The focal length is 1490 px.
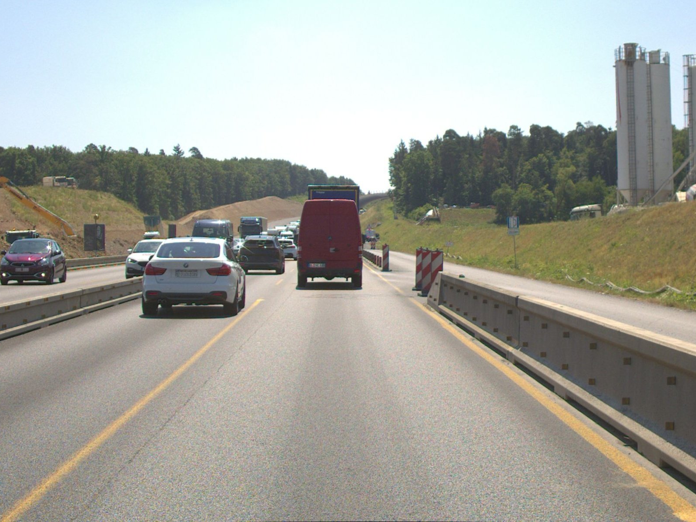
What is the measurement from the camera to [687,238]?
56.6 m

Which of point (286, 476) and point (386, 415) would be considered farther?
point (386, 415)

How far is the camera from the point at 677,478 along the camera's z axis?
9.47m

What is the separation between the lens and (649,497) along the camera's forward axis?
28.6 ft

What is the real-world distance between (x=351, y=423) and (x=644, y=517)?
13.7 feet

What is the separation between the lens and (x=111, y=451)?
10624 millimetres

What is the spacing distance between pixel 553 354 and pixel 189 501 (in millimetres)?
7560

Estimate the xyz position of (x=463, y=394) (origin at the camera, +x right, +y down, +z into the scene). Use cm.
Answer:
(112, 128, 1444)

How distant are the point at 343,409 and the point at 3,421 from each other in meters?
2.90

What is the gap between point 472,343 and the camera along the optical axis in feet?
68.7

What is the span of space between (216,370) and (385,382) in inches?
97.5

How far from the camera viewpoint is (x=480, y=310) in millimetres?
24774

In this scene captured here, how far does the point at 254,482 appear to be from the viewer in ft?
30.1

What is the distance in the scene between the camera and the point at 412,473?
9.62 metres

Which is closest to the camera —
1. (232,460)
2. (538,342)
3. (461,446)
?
(232,460)

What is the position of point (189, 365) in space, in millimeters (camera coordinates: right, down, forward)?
(-1858, 1215, 17438)

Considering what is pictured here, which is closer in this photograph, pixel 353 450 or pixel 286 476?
pixel 286 476

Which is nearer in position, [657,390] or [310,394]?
[657,390]

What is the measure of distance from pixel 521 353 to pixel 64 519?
35.0 feet

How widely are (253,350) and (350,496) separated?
10818 mm

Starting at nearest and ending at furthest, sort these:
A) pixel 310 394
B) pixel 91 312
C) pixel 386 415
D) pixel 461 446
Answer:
pixel 461 446 → pixel 386 415 → pixel 310 394 → pixel 91 312

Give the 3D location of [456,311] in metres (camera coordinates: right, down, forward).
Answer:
(2.14, 0.99, 29.50)

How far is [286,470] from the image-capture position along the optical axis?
971 centimetres
